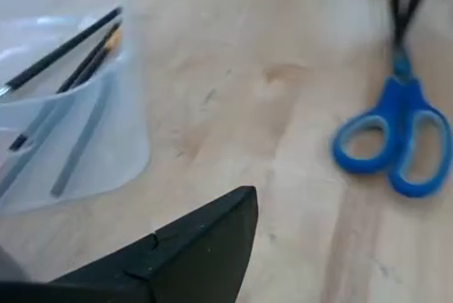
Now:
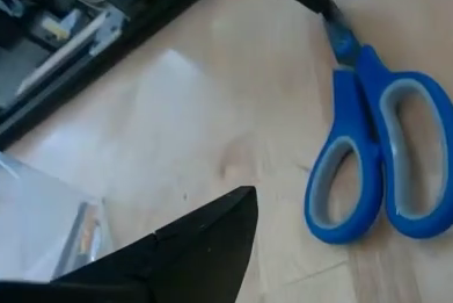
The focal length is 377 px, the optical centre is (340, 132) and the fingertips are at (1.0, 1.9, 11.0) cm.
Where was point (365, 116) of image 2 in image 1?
[400, 116]
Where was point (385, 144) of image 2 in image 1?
[407, 138]
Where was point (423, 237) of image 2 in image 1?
[405, 194]
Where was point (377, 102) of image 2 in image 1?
[411, 114]
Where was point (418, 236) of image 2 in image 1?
[402, 192]
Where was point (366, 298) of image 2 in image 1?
[345, 209]
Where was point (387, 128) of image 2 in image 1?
[412, 132]
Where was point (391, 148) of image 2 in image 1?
[410, 143]
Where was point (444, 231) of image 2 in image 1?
[420, 197]
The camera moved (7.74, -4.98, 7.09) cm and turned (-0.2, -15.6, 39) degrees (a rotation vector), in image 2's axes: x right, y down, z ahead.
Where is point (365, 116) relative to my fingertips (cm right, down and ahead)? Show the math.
Same point in image 1: (400, 116)
Lens distortion: small
Corrected for the turn = (400, 116) rotated by (0.2, 15.6, -39) degrees = (478, 41)
Disparity in x = 478 − 365 = 113 px
Pixels from centre = 478 − 340 = 138 px
Depth = (focal length × move right − pixels from centre × move ahead) ÷ disparity = (377 × 7.74 − 138 × 7.09) ÷ 113 = (2917.98 − 978.42) ÷ 113 = 1939.56 ÷ 113 = 17.2 cm
Right of the camera = (x − centre x) × depth ÷ focal length = (365 − 340) × 17.2 ÷ 377 = 1.1 cm
Down from the camera = (y − centre y) × depth ÷ focal length = (116 − 132) × 17.2 ÷ 377 = -0.7 cm
From the fingertips = (right, down, depth) − fingertips = (1.1, -0.7, 17.2) − (1.0, 1.9, 11.0) = (0.1, -2.6, 6.2) cm
Between the fingers? no
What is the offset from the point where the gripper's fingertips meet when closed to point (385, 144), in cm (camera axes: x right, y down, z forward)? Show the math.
Same point in image 1: (407, 138)
Lens distortion: small
Corrected for the turn = (407, 138) rotated by (0.2, 15.6, -39) degrees = (500, 54)
Disparity in x = 500 − 385 = 115 px
Pixels from centre = 500 − 340 = 160 px
Depth = (focal length × move right − pixels from centre × move ahead) ÷ disparity = (377 × 7.74 − 160 × 7.09) ÷ 115 = (2917.98 − 1134.4) ÷ 115 = 1783.58 ÷ 115 = 15.5 cm
Right of the camera = (x − centre x) × depth ÷ focal length = (385 − 340) × 15.5 ÷ 377 = 1.9 cm
Down from the camera = (y − centre y) × depth ÷ focal length = (144 − 132) × 15.5 ÷ 377 = 0.5 cm
From the fingertips = (right, down, depth) − fingertips = (1.9, 0.5, 15.5) − (1.0, 1.9, 11.0) = (0.9, -1.4, 4.5) cm
Between the fingers? no
